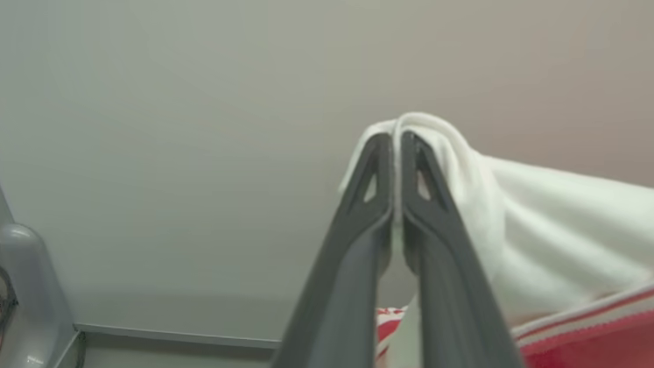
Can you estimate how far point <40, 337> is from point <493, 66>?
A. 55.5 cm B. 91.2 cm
A
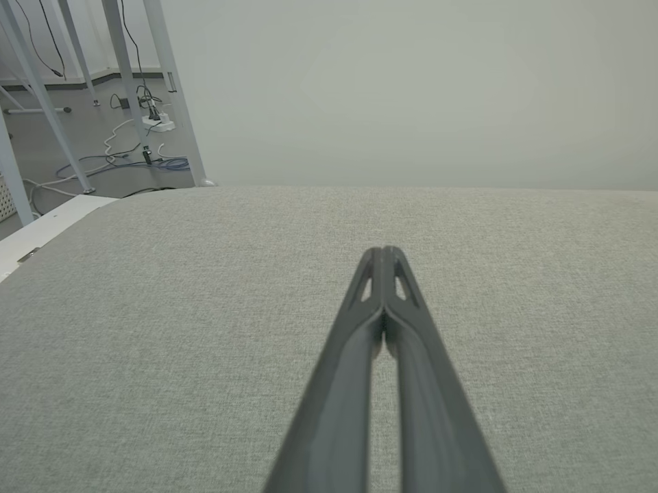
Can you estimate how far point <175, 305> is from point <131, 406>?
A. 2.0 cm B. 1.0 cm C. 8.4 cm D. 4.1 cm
C
